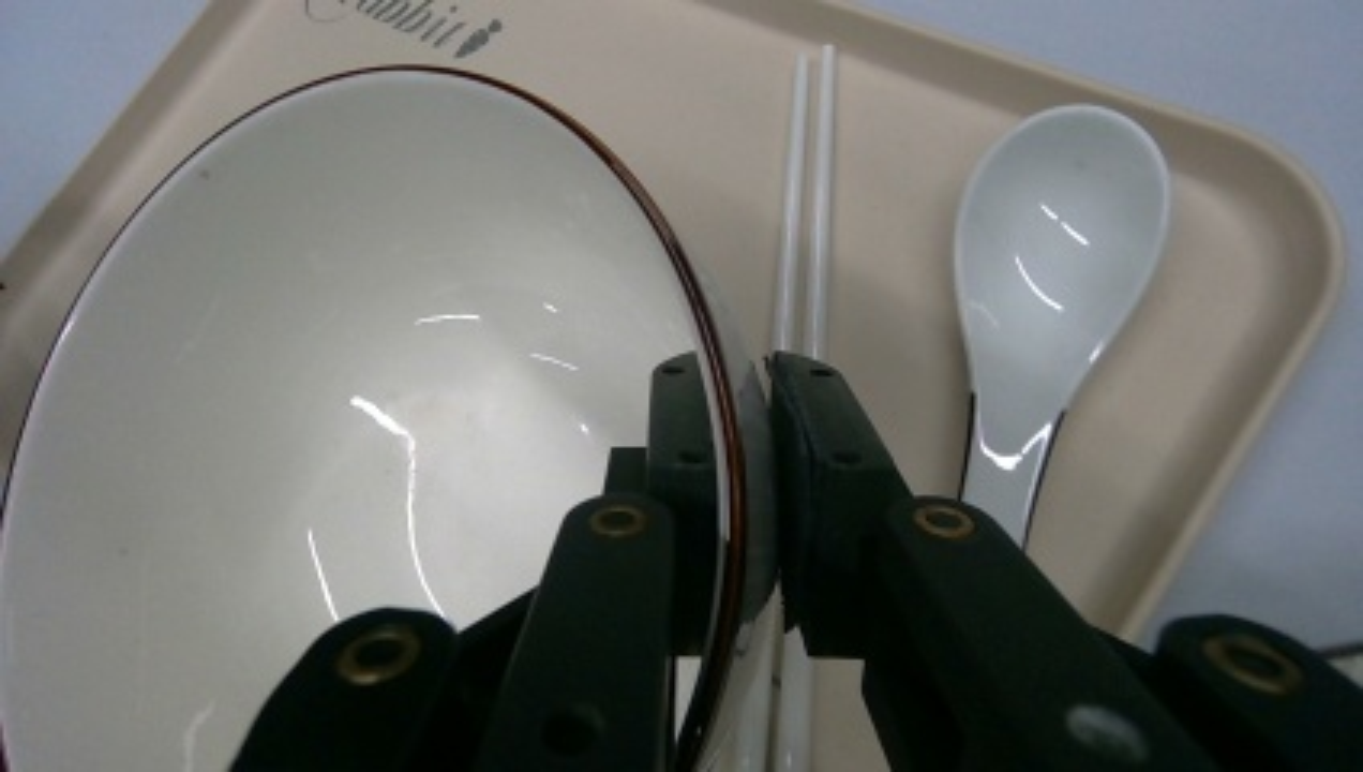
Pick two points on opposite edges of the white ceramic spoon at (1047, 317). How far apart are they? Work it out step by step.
Physical span ≈ 3.5 cm
Edge pixels: (956, 274), (1107, 346)
Span in pixels = √((1107 − 956)² + (346 − 274)²) = 167 px
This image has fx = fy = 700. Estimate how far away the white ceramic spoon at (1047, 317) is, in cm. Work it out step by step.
Depth = focal length × physical span / span in pixels = 700 × 3.5 / 167 = 14.7 cm
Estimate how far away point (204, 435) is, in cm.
16.6
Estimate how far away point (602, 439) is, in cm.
17.0
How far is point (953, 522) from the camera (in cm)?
7.2
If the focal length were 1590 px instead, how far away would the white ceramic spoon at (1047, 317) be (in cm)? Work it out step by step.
Depth = focal length × physical span / span in pixels = 1590 × 3.5 / 167 = 33.3 cm
